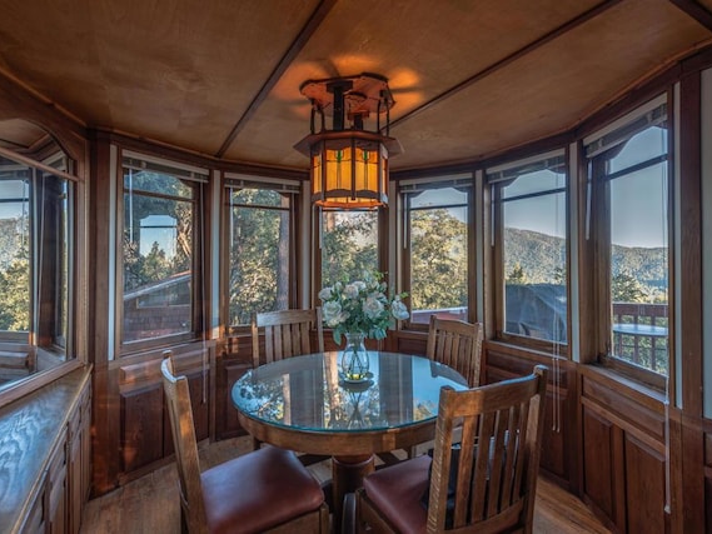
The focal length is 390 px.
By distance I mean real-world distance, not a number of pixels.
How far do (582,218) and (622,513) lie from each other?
1686 mm

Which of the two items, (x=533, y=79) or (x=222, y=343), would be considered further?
(x=222, y=343)

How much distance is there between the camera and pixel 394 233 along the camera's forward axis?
364 centimetres

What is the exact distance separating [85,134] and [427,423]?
2.68 m

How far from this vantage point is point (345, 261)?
371 cm

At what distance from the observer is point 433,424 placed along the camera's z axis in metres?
1.65

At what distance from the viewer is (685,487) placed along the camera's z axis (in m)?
1.65

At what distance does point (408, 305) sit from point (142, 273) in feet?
7.32

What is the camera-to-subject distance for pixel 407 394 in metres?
1.93

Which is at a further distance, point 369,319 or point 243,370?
point 243,370

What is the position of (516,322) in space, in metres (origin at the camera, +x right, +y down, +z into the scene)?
(1.29, 0.44, 3.09)

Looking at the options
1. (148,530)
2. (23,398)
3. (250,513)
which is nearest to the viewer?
(250,513)

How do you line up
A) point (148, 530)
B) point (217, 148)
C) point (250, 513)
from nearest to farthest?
point (250, 513) < point (148, 530) < point (217, 148)

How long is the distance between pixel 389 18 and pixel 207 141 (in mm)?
1902

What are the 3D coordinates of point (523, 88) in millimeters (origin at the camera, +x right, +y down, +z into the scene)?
(866, -923, 1982)

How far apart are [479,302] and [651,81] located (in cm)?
188

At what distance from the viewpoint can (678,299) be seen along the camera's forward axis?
67.2 inches

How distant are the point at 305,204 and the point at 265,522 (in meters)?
2.68

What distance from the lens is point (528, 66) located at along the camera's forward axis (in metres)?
1.76

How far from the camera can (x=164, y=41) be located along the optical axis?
155 centimetres

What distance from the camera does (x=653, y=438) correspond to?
5.99 ft

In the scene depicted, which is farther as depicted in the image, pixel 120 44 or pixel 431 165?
pixel 431 165

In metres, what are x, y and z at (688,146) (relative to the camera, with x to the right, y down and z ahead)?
(1.43, -0.52, 1.65)
